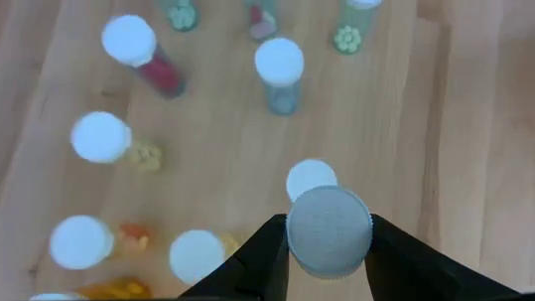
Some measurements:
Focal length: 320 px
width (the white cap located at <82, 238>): 29 mm
